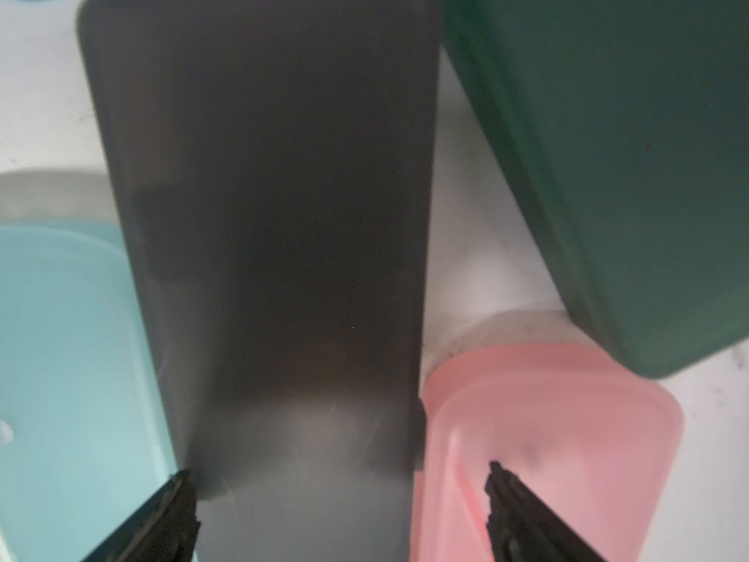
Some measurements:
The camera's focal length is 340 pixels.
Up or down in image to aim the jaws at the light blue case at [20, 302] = up
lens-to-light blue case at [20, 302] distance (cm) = 10.6
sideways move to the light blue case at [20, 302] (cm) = left: 10.1
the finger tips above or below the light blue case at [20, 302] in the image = below
